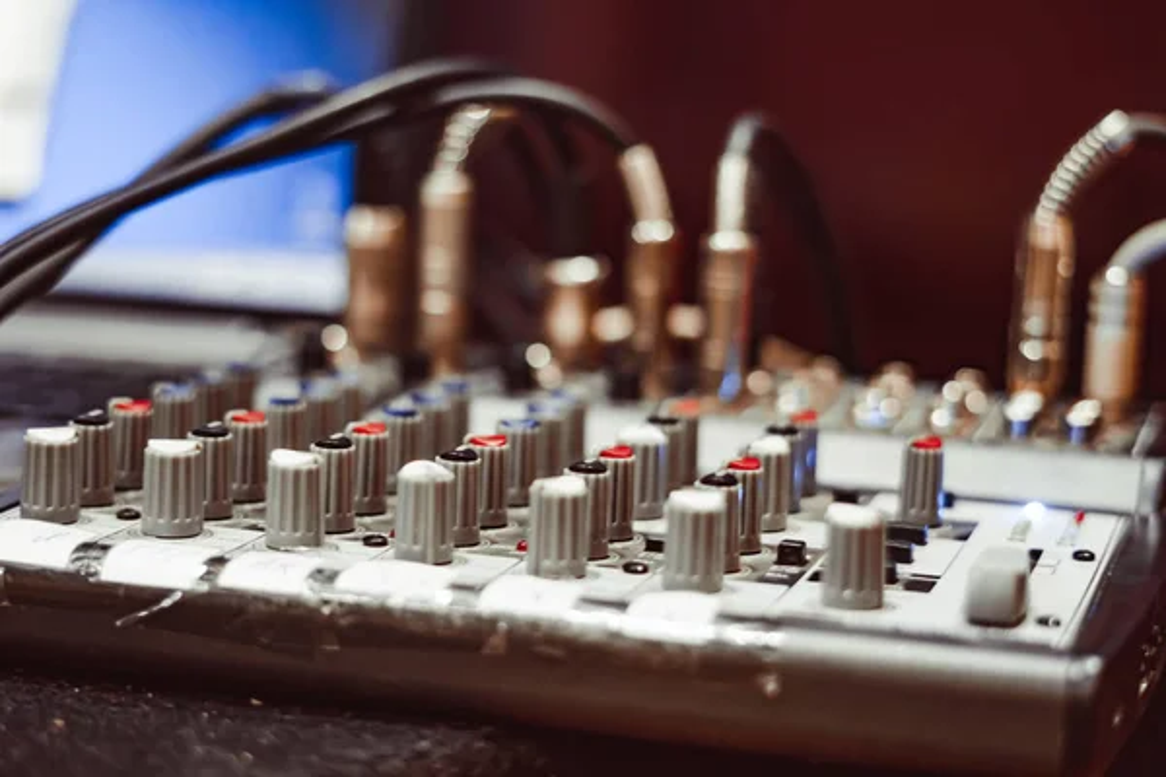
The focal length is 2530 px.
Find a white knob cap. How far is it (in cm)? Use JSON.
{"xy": [854, 558], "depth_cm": 41.1}
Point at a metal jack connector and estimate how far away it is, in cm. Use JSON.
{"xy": [445, 269], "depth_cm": 58.6}
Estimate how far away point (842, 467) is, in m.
0.503
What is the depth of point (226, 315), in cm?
64.8
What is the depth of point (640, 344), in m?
0.584
